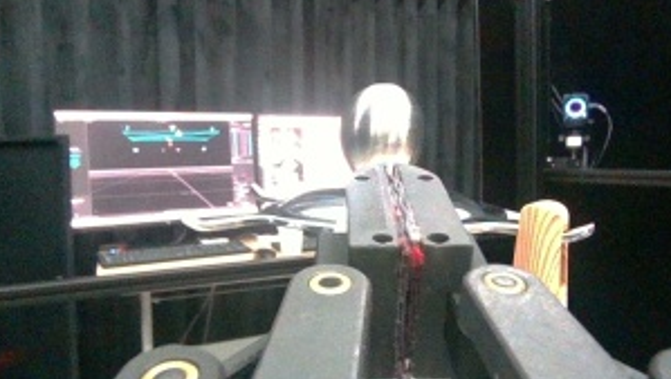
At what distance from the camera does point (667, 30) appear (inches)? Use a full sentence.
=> In camera coordinates, point (667, 30) has a depth of 46.8 inches.
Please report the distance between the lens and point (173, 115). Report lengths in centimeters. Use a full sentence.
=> From the lens, point (173, 115) is about 158.0 centimeters away.
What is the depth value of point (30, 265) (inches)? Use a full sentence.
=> The camera is separated from point (30, 265) by 60.0 inches.
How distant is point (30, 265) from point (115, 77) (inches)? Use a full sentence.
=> Point (115, 77) and point (30, 265) sit about 30.1 inches from each other.
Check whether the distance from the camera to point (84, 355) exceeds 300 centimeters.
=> nope
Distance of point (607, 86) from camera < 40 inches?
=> nope
